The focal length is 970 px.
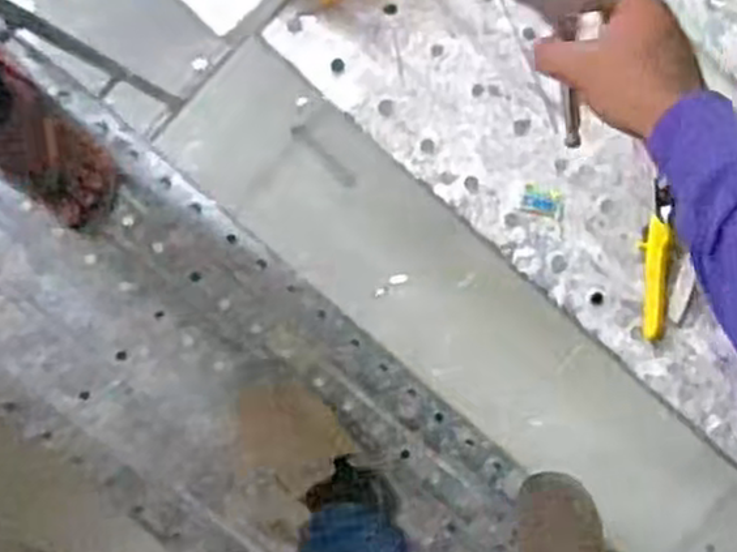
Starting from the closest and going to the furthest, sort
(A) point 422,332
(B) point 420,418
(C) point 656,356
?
(C) point 656,356, (B) point 420,418, (A) point 422,332

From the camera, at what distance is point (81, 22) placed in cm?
268.5

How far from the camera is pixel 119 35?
2707 mm

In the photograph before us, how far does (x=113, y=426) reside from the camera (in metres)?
1.34

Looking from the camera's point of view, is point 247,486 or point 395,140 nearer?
point 395,140

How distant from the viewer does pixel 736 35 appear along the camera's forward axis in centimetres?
85.1

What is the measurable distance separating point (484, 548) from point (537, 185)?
2.062 ft

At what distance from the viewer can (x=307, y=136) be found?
7.972 ft

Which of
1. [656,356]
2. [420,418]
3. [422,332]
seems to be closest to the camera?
[656,356]

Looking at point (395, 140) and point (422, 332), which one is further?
point (422, 332)

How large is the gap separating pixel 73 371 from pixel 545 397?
1562 mm

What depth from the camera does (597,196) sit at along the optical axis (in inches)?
34.36

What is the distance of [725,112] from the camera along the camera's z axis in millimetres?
516

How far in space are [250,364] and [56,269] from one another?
263 millimetres

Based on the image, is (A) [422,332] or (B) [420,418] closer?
(B) [420,418]

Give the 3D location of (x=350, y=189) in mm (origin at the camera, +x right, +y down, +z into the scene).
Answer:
(-28, -212, 2457)

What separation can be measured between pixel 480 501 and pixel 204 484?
36.3 cm

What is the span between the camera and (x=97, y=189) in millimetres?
1305

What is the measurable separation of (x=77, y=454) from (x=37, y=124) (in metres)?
0.42

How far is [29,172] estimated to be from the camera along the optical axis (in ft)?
4.28

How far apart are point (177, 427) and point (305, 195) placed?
47.08 inches

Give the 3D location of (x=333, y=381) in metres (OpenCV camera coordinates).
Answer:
(-0.038, 0.140, 1.306)

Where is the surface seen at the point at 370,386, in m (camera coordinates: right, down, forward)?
(0.009, 0.147, 1.296)
